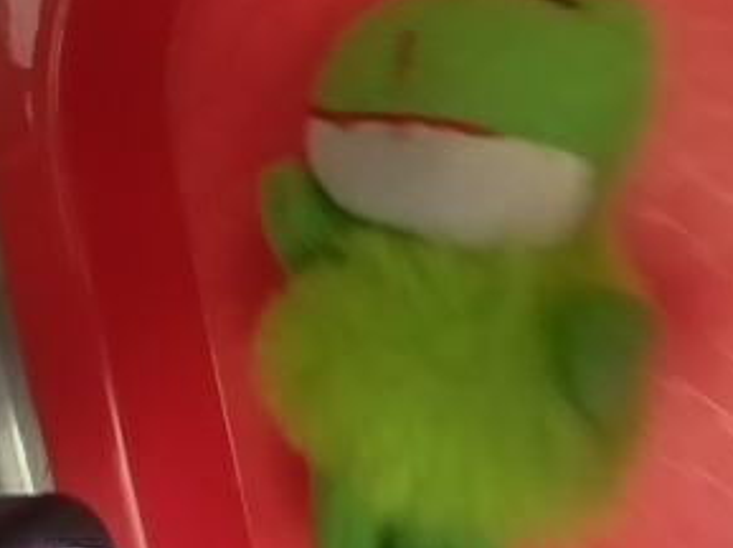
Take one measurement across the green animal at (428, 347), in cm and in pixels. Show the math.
Real size ~ 4.1 cm
Endpoints: (257, 346), (647, 350)
Size in pixels = sqrt((647 - 257)**2 + (350 - 346)**2) = 390 px
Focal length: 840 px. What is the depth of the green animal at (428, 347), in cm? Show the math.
Depth = focal length * real size / size in pixels = 840 * 4.1 / 390 = 8.8 cm
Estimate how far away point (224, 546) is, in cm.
11.6
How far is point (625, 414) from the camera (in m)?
0.085
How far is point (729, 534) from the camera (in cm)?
11.9
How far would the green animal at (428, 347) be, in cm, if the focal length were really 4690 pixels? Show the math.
Depth = focal length * real size / size in pixels = 4690 * 4.1 / 390 = 49.3 cm
